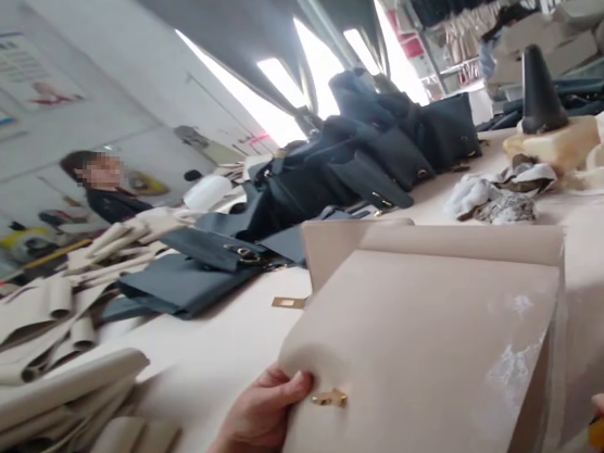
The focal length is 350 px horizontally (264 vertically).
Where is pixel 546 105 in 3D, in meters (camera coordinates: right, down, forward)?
(0.336, -0.243, 0.462)

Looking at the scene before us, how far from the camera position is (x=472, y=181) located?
1.883ft

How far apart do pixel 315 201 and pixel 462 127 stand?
45.3 cm

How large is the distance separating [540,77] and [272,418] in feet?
2.05

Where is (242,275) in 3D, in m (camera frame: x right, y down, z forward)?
(-0.120, 0.140, 0.830)

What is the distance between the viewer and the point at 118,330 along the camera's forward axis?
982mm

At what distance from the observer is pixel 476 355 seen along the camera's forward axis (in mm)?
176

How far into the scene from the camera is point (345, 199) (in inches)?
41.56

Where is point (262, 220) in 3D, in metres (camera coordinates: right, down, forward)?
(-0.102, -0.019, 1.146)

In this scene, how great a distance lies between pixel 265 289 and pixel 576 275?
0.60 meters

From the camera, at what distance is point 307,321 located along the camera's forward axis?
0.29 metres

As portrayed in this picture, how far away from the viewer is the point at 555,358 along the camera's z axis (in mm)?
221

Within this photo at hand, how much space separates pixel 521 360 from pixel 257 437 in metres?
0.23

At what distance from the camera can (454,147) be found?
0.89 metres

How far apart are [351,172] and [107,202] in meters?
2.37

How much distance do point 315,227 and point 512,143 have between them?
368mm

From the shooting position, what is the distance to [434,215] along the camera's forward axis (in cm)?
66.9

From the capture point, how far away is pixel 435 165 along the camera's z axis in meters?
0.93
